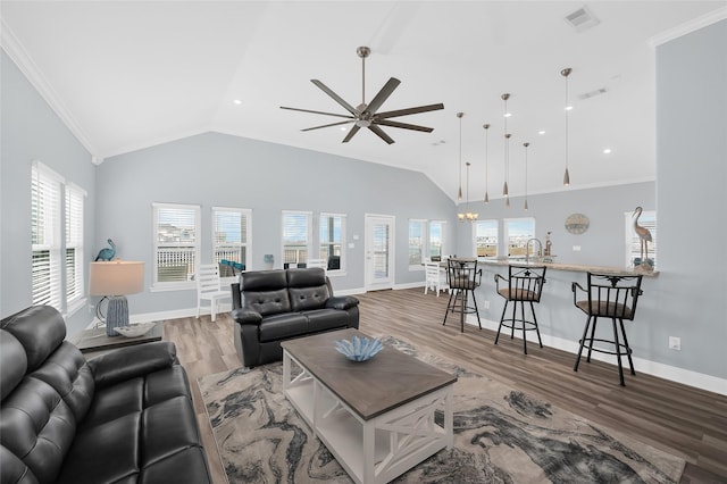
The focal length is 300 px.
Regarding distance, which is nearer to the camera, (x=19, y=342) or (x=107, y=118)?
(x=19, y=342)

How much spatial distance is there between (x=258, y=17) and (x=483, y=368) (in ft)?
13.3

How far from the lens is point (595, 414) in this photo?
2.40 metres

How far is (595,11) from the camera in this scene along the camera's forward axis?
114 inches

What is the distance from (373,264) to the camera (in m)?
8.12

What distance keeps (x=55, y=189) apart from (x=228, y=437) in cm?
300

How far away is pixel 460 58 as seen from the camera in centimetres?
359

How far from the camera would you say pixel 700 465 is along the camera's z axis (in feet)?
6.13

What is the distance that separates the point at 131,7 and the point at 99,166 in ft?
12.4

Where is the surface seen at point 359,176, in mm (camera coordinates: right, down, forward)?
(-101, -1665, 7707)

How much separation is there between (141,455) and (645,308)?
4300mm

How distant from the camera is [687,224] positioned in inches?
115

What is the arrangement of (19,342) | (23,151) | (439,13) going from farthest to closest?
(439,13) > (23,151) > (19,342)

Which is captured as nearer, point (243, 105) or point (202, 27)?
point (202, 27)

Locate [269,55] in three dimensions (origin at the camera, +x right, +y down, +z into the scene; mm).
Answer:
(-1084, -2160, 3496)

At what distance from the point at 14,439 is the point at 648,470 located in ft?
10.1

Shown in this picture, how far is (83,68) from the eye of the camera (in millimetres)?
2586

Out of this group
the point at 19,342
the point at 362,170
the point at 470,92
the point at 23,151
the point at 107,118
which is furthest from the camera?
the point at 362,170

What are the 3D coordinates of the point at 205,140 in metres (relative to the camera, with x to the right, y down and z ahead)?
(-2.94, -1.89, 5.61)

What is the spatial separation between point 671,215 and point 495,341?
227 centimetres

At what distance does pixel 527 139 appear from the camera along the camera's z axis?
20.4 feet

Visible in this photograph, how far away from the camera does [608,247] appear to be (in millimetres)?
7199

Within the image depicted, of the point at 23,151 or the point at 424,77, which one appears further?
the point at 424,77
